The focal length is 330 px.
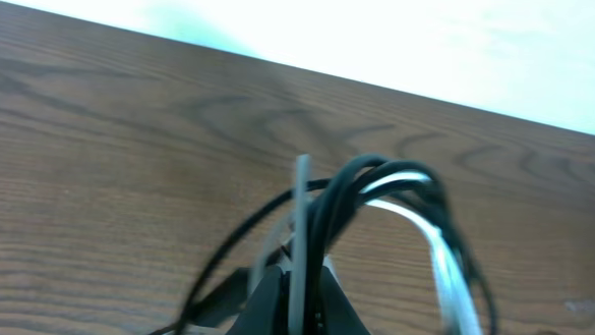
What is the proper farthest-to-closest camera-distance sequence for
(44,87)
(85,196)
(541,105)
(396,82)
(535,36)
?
(541,105) > (396,82) > (535,36) > (44,87) > (85,196)

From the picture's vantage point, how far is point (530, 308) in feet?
1.466

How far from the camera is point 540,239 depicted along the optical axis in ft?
1.633

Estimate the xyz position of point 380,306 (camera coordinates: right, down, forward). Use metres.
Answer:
(0.098, 0.164, 0.387)

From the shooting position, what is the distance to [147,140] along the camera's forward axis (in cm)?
37.7

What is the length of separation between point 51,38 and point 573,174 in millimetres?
815

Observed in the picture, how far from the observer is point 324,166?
1.418 feet

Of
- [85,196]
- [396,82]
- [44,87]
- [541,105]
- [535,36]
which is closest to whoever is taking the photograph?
[85,196]

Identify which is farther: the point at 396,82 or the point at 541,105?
the point at 541,105

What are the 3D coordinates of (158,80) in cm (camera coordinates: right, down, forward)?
(-17.2, -10.7, 40.7)

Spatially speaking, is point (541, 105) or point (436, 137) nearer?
point (436, 137)

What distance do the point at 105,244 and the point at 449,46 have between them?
0.465 meters

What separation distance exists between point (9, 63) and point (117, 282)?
27.1 centimetres

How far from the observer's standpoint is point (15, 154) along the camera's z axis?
1.090 ft

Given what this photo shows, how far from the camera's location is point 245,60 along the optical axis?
0.455 meters

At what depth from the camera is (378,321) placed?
380 millimetres

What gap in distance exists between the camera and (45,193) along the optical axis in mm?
327

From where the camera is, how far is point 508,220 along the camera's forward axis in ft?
1.614

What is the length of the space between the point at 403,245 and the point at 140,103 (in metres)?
0.369

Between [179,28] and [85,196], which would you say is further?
[179,28]

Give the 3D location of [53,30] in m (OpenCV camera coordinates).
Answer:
(-0.291, -0.164, 0.390)

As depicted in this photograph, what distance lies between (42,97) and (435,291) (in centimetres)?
51.4

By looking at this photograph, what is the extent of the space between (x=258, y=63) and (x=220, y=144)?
0.446 feet
